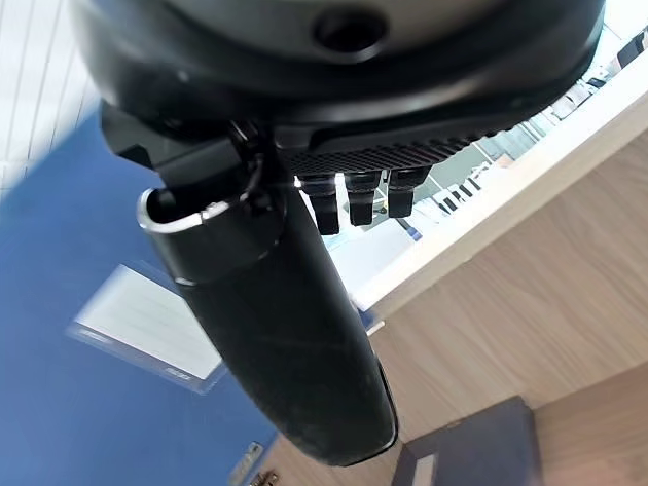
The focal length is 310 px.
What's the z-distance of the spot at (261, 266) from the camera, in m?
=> 0.064 metres
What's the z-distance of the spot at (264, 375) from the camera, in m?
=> 0.073 metres
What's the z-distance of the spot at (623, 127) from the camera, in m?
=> 0.179 metres
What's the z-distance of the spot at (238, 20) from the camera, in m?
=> 0.041 metres
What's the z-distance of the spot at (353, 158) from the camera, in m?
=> 0.069 metres
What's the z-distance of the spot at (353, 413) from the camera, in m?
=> 0.082 metres
